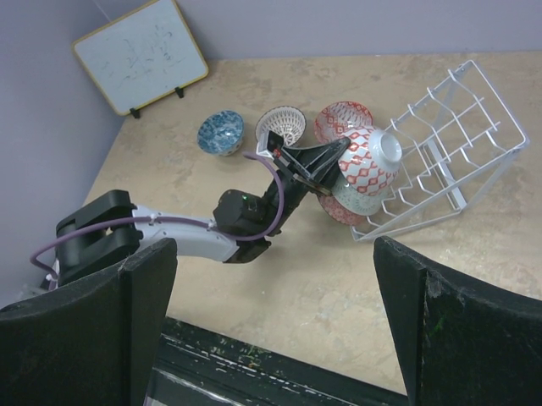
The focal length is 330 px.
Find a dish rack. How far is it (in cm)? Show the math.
Position in the image: (460, 137)
Endpoints: (351, 232), (502, 101)
Span in pixels = sqrt((502 - 351)^2 + (232 - 101)^2) = 200 px
Physical span: about 40.0 cm
Depth = focal length * physical span / span in pixels = 330 * 40.0 / 200 = 66.0 cm
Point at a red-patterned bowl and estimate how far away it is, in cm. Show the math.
Position in the image: (341, 116)
Endpoints: (314, 129), (366, 108)
Span in pixels = sqrt((366 - 314)^2 + (129 - 108)^2) = 56 px
Physical span: about 11.3 cm
Depth = focal length * physical span / span in pixels = 330 * 11.3 / 56 = 66.6 cm
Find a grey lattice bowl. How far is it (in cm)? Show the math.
Position in the image: (284, 120)
Endpoints: (259, 120), (304, 129)
Span in pixels = sqrt((304 - 259)^2 + (129 - 120)^2) = 46 px
Physical span: about 10.4 cm
Depth = focal length * physical span / span in pixels = 330 * 10.4 / 46 = 74.6 cm
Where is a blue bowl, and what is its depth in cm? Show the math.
Position in the image: (221, 131)
Endpoints: (198, 132), (242, 132)
Span in pixels = 242 - 198 = 44 px
Physical span: about 10.6 cm
Depth = focal length * physical span / span in pixels = 330 * 10.6 / 44 = 79.5 cm
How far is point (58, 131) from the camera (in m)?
0.845
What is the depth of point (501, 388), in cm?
6.8
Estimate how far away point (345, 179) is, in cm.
51.4
